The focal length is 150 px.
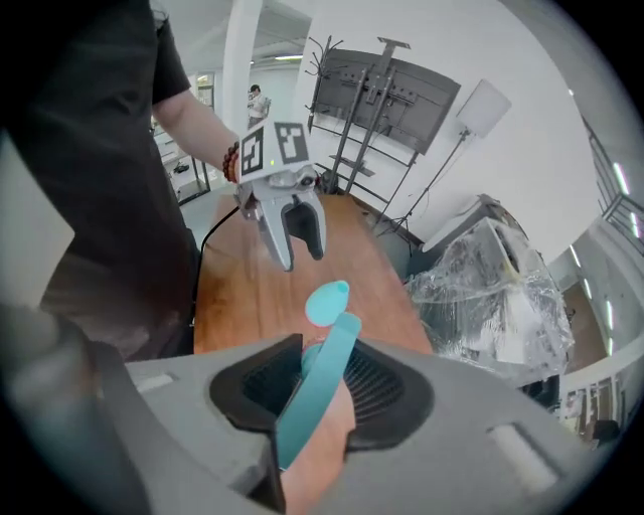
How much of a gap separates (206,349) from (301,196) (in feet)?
1.163

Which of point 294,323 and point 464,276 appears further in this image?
point 464,276

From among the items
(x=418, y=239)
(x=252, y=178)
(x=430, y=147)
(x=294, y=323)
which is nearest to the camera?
(x=252, y=178)

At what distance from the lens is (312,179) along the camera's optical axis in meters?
0.197

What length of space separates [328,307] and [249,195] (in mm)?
223

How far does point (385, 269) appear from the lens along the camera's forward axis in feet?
1.570

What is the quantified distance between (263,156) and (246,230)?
358mm

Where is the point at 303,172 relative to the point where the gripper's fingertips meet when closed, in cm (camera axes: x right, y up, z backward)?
(-2.0, 16.8, -7.8)

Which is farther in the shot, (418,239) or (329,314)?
(418,239)

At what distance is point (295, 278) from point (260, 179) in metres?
0.270

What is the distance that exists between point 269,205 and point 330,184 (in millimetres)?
1507

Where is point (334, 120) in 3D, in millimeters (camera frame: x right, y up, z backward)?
(107, 1338, -1157)

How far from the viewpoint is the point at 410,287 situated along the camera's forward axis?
32.42 inches

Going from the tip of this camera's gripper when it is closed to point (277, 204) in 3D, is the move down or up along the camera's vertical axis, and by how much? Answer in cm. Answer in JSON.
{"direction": "up", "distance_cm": 12.2}

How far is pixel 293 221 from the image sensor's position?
260 mm

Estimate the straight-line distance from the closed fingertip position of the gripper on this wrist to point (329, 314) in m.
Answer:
0.188

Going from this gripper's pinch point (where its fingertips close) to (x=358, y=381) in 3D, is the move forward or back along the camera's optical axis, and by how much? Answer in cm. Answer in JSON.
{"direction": "back", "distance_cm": 2.4}

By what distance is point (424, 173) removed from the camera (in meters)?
1.109

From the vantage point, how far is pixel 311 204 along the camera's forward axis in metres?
0.234

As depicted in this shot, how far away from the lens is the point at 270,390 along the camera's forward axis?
66mm

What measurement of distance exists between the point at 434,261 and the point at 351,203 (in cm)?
93.0

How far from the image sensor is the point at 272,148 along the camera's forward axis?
0.135 metres

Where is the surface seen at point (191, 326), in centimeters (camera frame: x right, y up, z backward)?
(-29.6, -15.2, -26.0)

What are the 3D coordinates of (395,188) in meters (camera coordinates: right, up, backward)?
(0.724, 0.703, -1.351)

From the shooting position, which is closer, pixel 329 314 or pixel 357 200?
pixel 329 314

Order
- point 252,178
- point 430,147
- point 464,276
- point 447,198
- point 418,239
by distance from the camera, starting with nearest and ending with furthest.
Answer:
point 252,178 → point 464,276 → point 430,147 → point 447,198 → point 418,239

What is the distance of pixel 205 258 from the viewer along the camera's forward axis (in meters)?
0.356
